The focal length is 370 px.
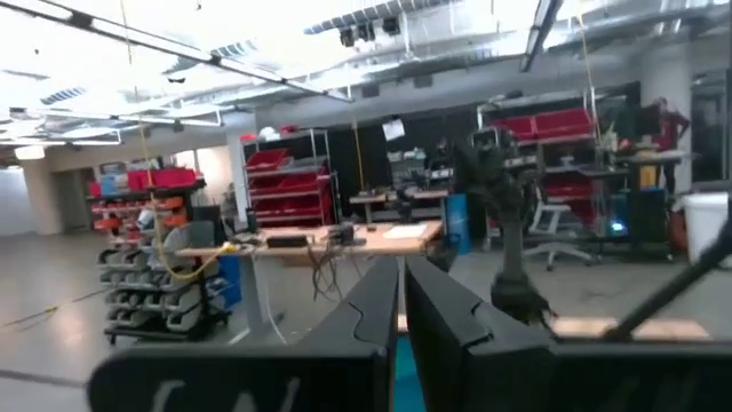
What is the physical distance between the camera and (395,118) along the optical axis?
5346 mm

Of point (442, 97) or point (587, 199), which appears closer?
point (587, 199)

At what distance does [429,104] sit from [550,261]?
104.07 inches

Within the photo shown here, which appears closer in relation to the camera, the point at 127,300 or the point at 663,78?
the point at 127,300

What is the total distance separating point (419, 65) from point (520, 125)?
159.0 cm

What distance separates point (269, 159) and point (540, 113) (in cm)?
388.9

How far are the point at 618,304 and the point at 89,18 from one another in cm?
460.9

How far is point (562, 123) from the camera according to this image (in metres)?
4.338

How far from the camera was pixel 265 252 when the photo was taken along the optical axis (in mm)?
2402

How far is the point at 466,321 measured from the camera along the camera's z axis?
66 mm

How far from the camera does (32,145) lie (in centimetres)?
533.1

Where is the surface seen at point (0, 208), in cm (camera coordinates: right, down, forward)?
(-507.8, -0.6, 505.4)

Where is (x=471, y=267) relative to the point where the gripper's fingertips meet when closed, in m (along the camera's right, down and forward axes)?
(1.100, 0.607, 3.889)

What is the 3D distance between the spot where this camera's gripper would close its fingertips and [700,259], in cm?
74.3

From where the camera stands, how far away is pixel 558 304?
9.594 ft

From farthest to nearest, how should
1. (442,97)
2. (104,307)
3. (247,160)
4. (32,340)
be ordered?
(247,160), (442,97), (104,307), (32,340)

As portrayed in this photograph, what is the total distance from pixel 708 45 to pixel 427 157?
344.5 centimetres

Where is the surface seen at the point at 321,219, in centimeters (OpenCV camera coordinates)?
(-68.7, 14.4, 541.9)

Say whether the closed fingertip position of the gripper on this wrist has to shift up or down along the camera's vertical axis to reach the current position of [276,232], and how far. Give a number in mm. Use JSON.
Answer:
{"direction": "down", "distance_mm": 161}

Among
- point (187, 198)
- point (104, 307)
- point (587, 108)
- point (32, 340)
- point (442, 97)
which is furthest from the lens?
point (442, 97)

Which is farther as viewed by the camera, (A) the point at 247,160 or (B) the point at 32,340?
(A) the point at 247,160

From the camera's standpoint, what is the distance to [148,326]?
302.9 cm

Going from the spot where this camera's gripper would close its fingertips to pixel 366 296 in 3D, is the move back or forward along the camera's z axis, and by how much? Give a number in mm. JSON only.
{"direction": "back", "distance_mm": 33}

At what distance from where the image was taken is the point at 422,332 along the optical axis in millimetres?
85

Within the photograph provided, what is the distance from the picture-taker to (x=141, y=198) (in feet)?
9.248

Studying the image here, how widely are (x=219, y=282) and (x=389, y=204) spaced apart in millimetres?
2287

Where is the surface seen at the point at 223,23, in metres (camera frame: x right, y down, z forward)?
(-1.324, -1.691, 3.341)
